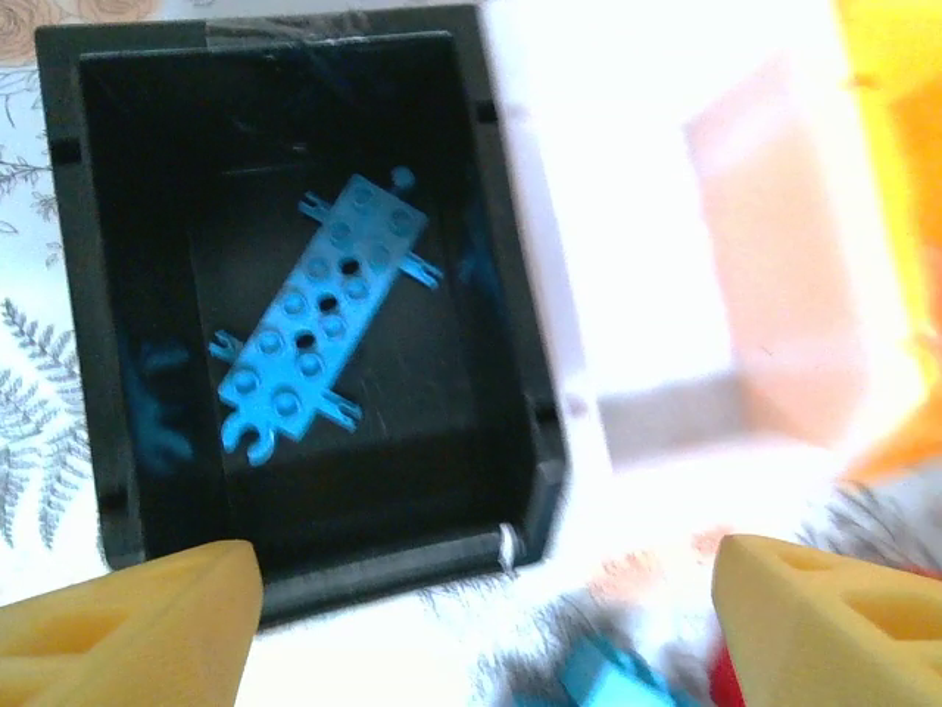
the black bin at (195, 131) vertical displacement from TCP boresight, wrist camera (millimetres; use signs: + is down): -56
forward reach from fingertips to the black bin (millimetres): 135
L/R offset from the gripper to the black bin (millimetres; count right as positive): -97
measured fingertip distance to the light blue lego at (286, 368) (millimetres): 134
